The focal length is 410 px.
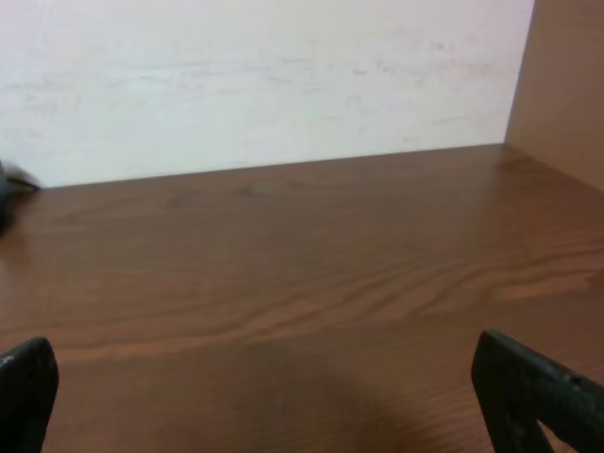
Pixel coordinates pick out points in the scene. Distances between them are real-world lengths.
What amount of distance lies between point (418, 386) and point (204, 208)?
0.32 m

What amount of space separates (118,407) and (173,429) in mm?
44

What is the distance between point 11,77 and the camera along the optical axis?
47.1 cm

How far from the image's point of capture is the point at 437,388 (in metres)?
0.29

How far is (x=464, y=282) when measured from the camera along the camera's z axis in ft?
1.30

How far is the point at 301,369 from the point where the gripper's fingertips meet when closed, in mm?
217

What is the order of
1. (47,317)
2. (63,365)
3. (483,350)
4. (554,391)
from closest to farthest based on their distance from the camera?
(554,391) < (483,350) < (63,365) < (47,317)

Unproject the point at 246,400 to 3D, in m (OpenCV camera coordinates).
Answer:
(-0.038, 0.118, 0.275)

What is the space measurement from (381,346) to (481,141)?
50.9cm

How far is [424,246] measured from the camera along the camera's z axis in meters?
0.45

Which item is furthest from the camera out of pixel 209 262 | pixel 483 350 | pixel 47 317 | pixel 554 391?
pixel 209 262

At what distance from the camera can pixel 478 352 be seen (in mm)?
98

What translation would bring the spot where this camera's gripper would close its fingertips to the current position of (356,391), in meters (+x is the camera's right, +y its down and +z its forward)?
(0.047, 0.079, 0.192)

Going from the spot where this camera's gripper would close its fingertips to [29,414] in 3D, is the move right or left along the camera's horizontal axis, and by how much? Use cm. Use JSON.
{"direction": "left", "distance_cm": 4.6}

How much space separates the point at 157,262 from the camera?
15.96 inches

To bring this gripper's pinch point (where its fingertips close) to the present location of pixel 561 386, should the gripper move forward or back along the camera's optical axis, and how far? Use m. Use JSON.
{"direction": "back", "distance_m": 0.021}

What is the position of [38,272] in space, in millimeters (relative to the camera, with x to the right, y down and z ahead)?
(-266, 47, 384)

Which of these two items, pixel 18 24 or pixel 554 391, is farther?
pixel 18 24

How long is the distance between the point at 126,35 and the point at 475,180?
500 mm

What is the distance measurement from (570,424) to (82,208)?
0.54 metres

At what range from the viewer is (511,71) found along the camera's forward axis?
25.99 inches

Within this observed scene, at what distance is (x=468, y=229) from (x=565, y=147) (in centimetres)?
25.6

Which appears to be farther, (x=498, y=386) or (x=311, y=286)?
(x=311, y=286)

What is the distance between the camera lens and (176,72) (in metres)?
0.52

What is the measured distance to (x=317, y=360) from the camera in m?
0.31

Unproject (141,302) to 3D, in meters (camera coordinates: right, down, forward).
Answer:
(-0.144, 0.068, 0.352)

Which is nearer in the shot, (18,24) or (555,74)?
(18,24)
